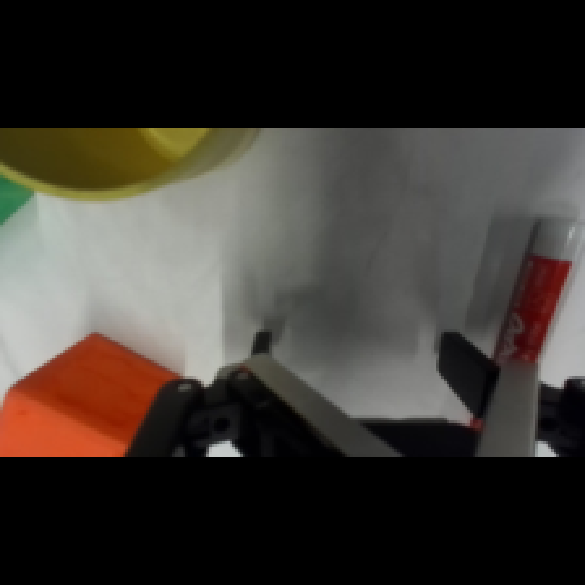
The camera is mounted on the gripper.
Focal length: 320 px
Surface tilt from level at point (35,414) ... 8 deg
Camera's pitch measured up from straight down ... 16 deg
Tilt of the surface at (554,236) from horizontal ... 32 deg
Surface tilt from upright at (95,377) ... 4 deg
